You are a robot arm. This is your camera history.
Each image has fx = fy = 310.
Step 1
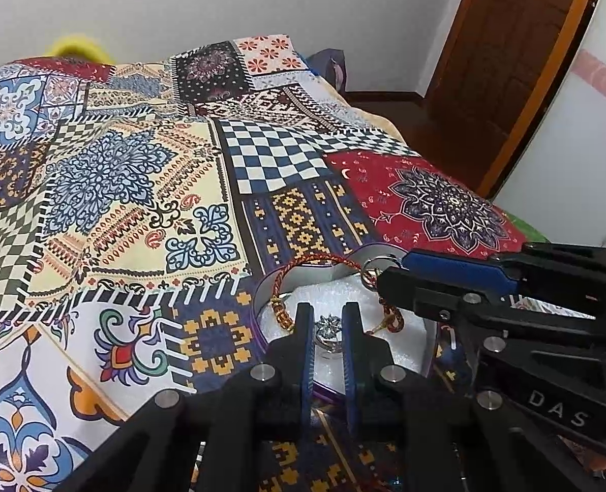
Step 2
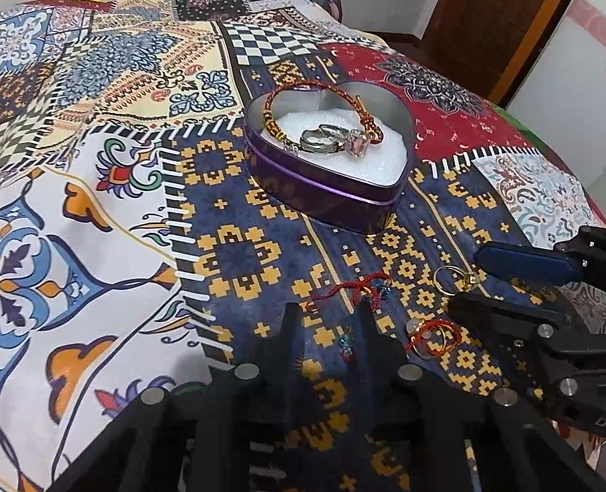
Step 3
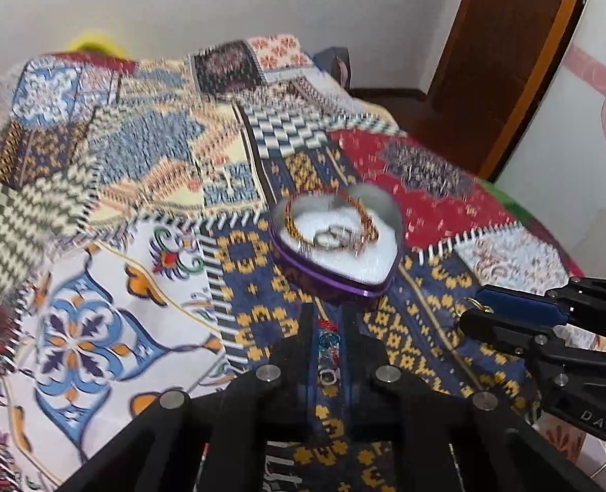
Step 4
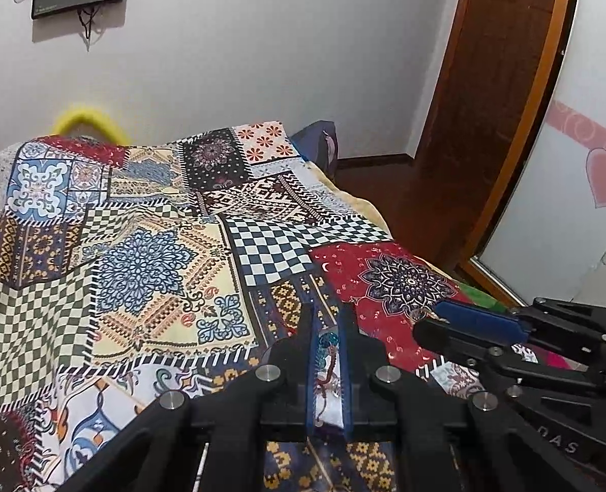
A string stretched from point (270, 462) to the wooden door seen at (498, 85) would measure 195 cm.
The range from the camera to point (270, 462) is 20 cm.
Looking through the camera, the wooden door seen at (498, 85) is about 136 cm away.
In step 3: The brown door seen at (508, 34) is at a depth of 117 cm.
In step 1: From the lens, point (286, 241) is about 22 cm away.
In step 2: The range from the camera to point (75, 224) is 12 cm.
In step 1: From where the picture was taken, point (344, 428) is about 14 cm away.
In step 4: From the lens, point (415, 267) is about 39 cm away.
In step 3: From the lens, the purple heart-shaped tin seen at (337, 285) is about 20 cm away.
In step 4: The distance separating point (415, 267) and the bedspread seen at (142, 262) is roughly 34 cm.
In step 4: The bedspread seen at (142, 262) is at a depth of 33 cm.
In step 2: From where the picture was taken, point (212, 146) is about 19 cm away.
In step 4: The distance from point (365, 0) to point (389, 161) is 116 cm.
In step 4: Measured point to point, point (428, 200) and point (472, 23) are 122 cm apart.
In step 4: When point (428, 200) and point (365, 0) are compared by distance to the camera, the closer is point (365, 0).
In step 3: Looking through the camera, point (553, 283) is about 22 cm away.
